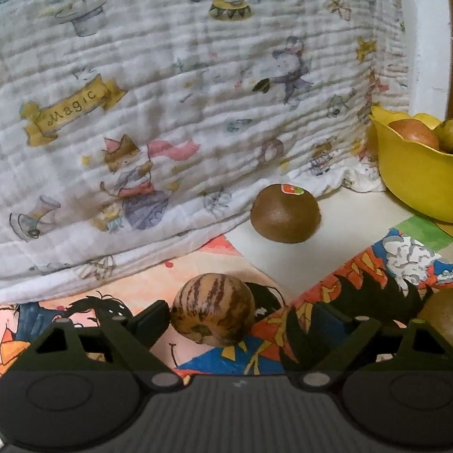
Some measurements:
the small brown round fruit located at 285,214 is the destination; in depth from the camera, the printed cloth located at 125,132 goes farther
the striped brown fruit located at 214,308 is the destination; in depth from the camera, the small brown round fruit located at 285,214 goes closer
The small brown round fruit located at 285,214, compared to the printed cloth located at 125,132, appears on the right side in the image.
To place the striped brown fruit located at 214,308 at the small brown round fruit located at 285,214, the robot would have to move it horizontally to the right in the image.
